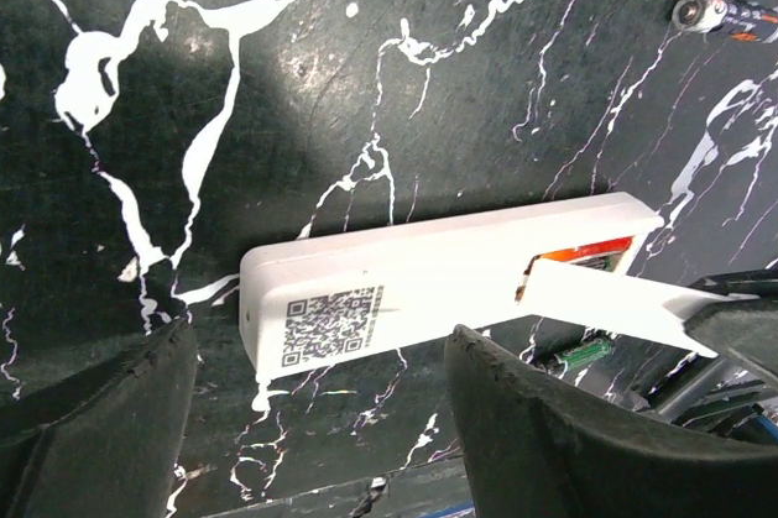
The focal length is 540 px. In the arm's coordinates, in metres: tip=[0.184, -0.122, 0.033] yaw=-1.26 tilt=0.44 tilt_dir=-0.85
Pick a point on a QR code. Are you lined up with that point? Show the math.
QR code: pixel (330, 322)
Spot straight below the gripper: (318, 329)
Gap right in the picture: about 0.004 m
Gap up in the picture: about 0.002 m
Picture right, in the arm's axes = (cos(yaw), sin(yaw)) = (cos(-1.26), sin(-1.26)) = (0.306, -0.952)
Picture up, in the arm's axes = (-sin(yaw), cos(yaw)) = (0.952, 0.306)
Move = gap right * picture right + gap up * picture up = 0.004 * (0.306, -0.952) + 0.002 * (0.952, 0.306) = (0.003, -0.003) m
Target = tip + move = (0.184, -0.122) + (0.003, -0.003) = (0.187, -0.125) m
Length of the move = sqrt(0.003^2 + (-0.003)^2) = 0.004 m
Lined up (within 0.02 m)? 0.004 < 0.02, so yes
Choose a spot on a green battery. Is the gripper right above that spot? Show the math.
Green battery: pixel (593, 350)
Spot straight below the gripper: (318, 329)
Gap right in the picture: about 0.153 m
Gap up in the picture: about -0.093 m
Picture right, in the arm's axes = (cos(yaw), sin(yaw)) = (cos(-1.26), sin(-1.26)) = (0.306, -0.952)
Picture up, in the arm's axes = (-sin(yaw), cos(yaw)) = (0.952, 0.306)
Move = gap right * picture right + gap up * picture up = 0.153 * (0.306, -0.952) + (-0.093) * (0.952, 0.306) = (-0.042, -0.174) m
Target = tip + move = (0.184, -0.122) + (-0.042, -0.174) = (0.142, -0.296) m
Length of the move = sqrt((-0.042)^2 + (-0.174)^2) = 0.179 m
Lined up (within 0.02 m)? 0.179 >= 0.02, so no
